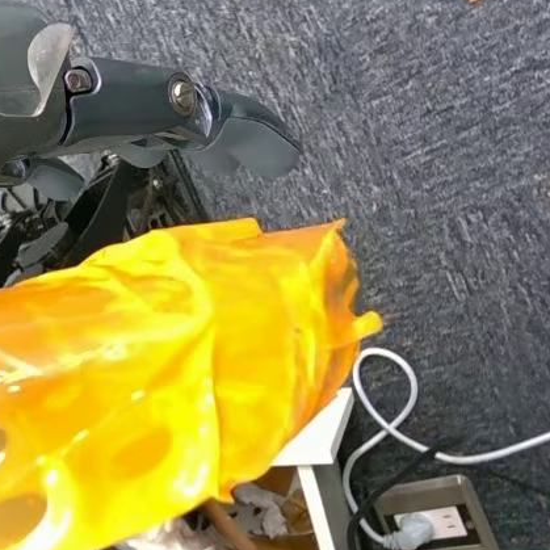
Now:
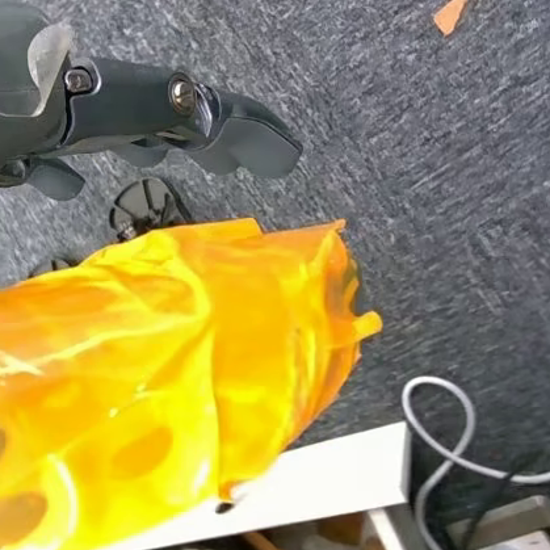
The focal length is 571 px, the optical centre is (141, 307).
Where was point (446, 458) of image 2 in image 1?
[383, 429]
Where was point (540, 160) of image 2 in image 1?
[535, 152]
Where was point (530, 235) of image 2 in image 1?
[509, 226]
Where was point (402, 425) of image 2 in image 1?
[347, 391]
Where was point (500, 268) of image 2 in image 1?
[473, 254]
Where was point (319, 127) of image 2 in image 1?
[323, 80]
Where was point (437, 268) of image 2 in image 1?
[412, 244]
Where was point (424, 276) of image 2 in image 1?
[398, 250]
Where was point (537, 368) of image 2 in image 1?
[486, 357]
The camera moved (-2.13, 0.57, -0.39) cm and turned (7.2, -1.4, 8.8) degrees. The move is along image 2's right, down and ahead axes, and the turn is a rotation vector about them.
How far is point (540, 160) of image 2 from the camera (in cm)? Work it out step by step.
Same point in image 1: (535, 152)
Lens distortion: too large to triangulate
Depth ≈ 53.3 cm
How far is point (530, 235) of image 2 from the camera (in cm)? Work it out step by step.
Same point in image 1: (509, 226)
Lens distortion: too large to triangulate
Depth ≈ 54.8 cm
